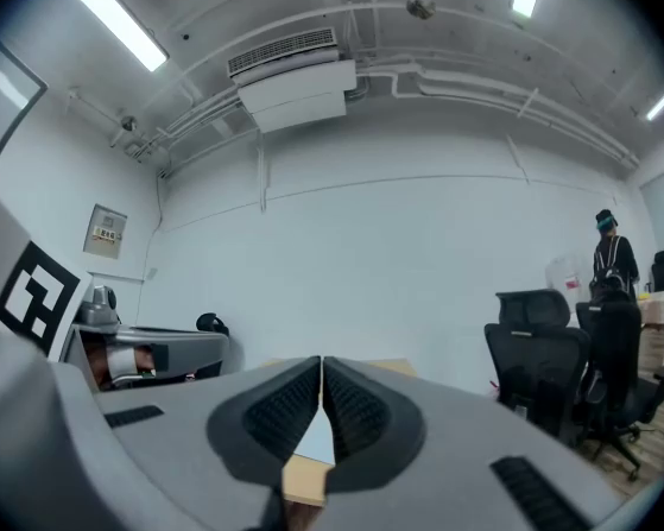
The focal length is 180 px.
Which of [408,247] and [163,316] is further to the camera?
[163,316]

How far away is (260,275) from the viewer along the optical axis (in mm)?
1420

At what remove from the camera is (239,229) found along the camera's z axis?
5.036 feet

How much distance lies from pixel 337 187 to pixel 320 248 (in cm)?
56.9

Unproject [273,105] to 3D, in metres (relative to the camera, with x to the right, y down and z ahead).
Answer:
(-0.497, -1.418, 1.223)

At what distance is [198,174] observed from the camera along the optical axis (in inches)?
70.72

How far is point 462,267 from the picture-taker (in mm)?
1204

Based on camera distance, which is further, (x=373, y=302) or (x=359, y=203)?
(x=359, y=203)

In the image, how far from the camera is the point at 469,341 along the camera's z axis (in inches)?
43.07

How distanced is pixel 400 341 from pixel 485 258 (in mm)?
937

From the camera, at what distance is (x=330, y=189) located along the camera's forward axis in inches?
58.02

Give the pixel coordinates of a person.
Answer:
[611,248]

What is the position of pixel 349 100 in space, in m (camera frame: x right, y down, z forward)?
(0.190, -1.615, 1.391)

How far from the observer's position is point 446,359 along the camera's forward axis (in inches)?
43.26

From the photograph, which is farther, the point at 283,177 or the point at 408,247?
the point at 283,177

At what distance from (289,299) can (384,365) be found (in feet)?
2.722

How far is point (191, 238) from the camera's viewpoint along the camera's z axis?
1623mm

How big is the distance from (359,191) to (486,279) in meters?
1.241
